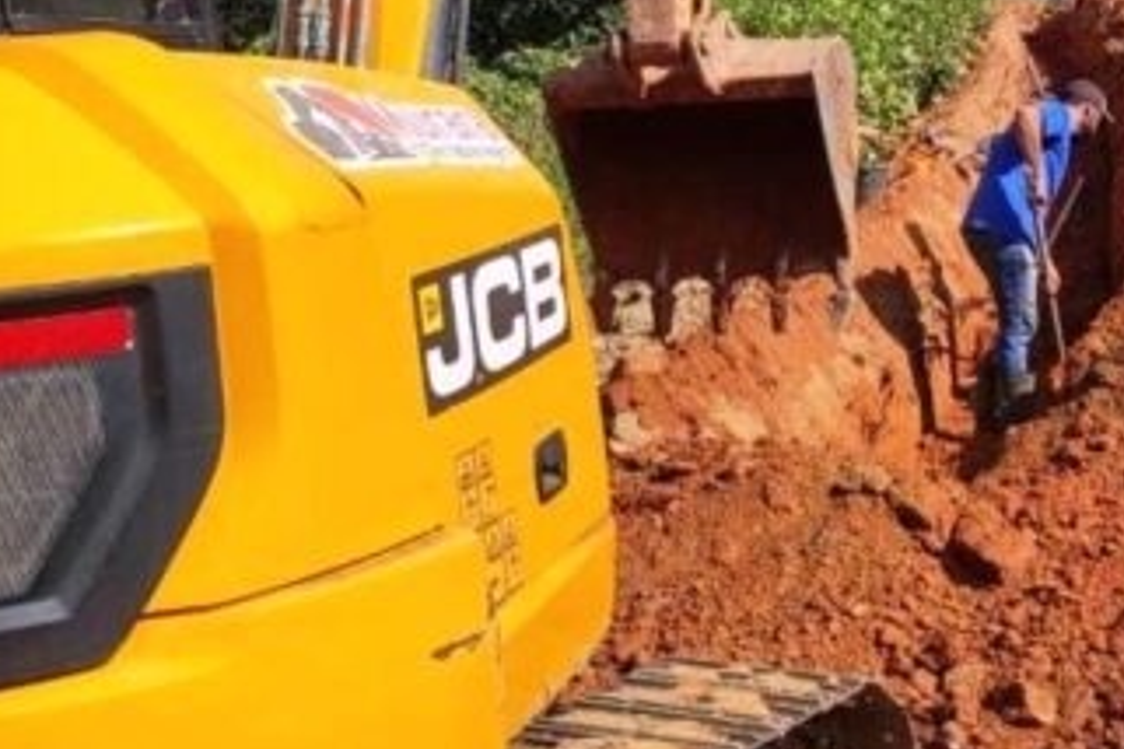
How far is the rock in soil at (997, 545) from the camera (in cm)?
637.1
